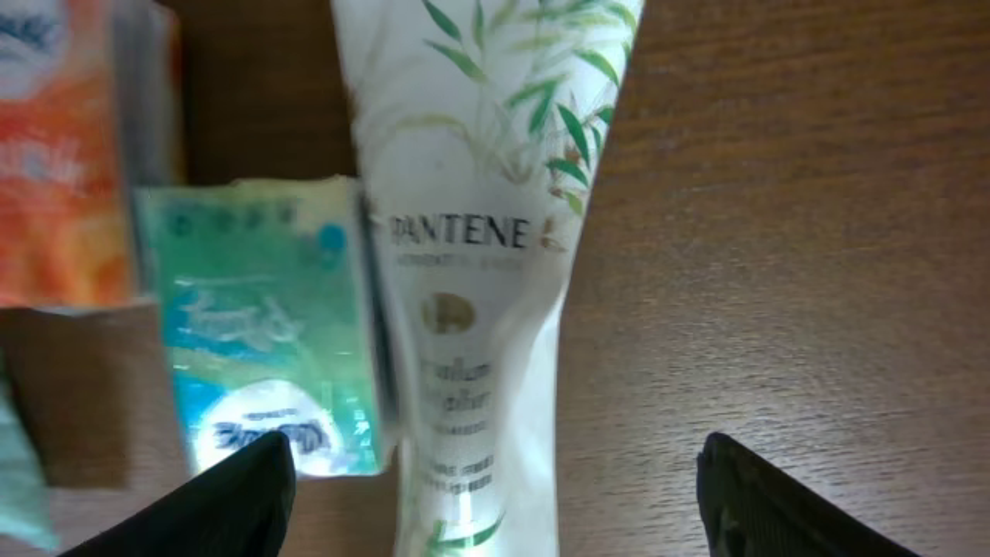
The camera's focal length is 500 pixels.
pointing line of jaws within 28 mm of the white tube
nope
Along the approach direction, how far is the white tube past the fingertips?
approx. 34 mm
